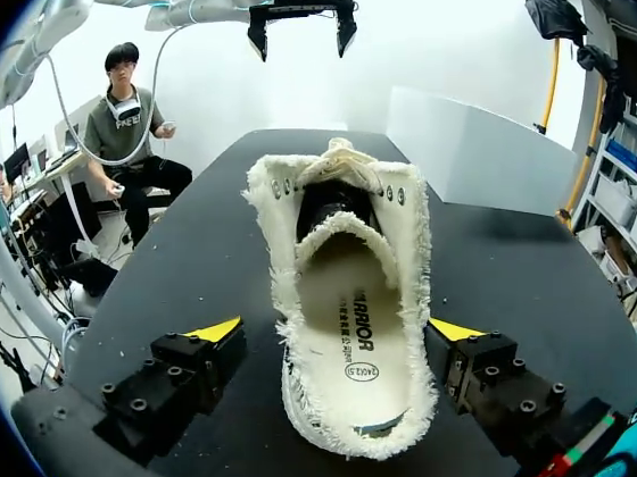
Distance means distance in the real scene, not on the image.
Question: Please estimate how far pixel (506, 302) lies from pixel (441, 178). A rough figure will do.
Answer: 0.20 metres

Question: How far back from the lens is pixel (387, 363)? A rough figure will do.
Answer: 0.10 metres

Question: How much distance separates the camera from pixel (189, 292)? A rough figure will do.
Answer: 0.17 metres

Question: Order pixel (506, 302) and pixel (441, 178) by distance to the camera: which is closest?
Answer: Pixel (506, 302)

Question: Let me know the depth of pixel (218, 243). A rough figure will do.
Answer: 0.22 metres

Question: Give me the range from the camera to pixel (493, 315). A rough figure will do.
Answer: 0.15 metres

